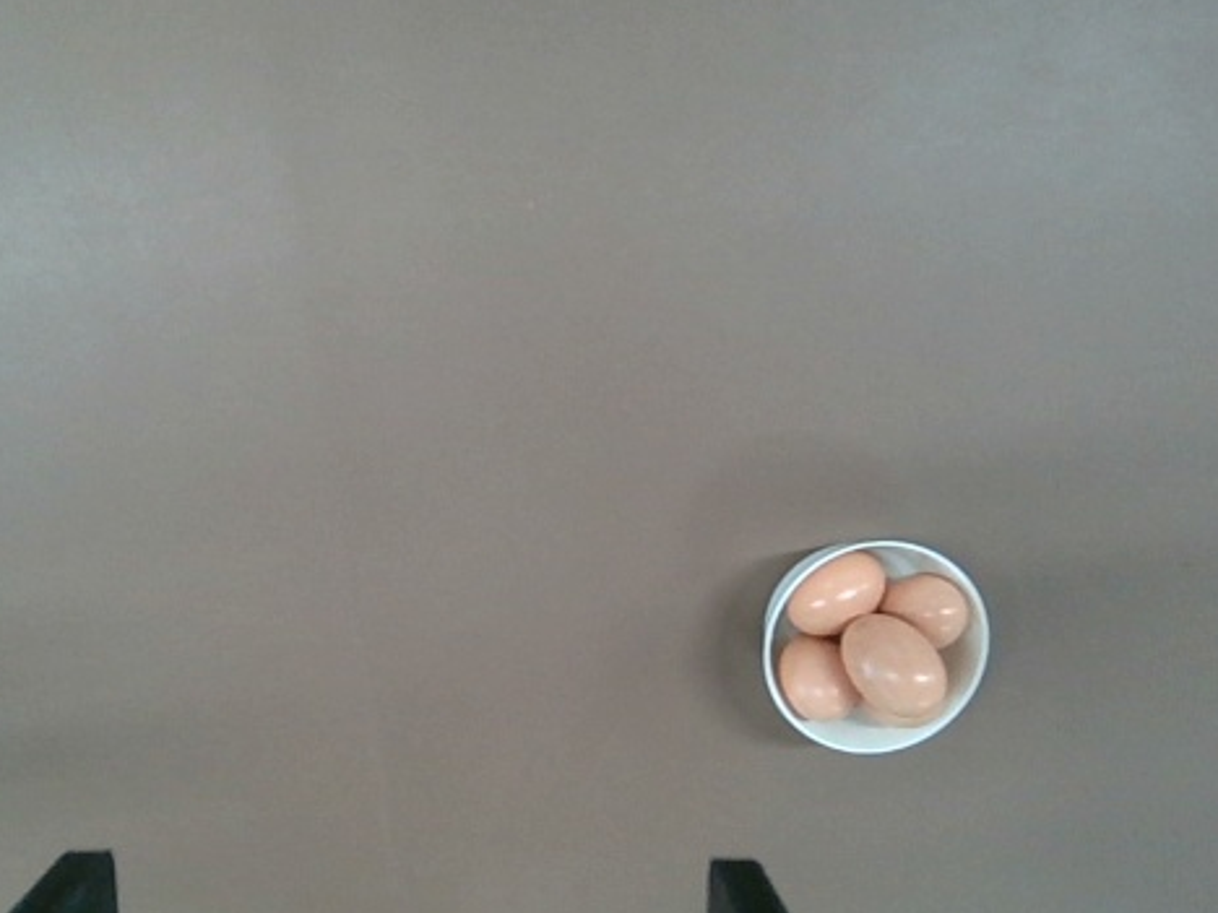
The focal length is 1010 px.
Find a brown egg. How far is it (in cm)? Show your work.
Location: (841, 589)
Opposite edges: (792, 623), (881, 566)
Span in the image = √((881 - 792)² + (623 - 566)²) = 106 px
True span ≈ 5.7 cm
Distance = focal length · true span / span in the image = 1010 · 5.7 / 106 = 54.3 cm
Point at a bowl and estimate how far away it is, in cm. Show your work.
Location: (906, 560)
Opposite edges: (763, 646), (987, 646)
Span in the image = 987 - 763 = 224 px
True span ≈ 11.5 cm
Distance = focal length · true span / span in the image = 1010 · 11.5 / 224 = 51.9 cm
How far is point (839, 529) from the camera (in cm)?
56.3
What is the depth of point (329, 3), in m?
0.51
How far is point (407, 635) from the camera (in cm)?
58.1
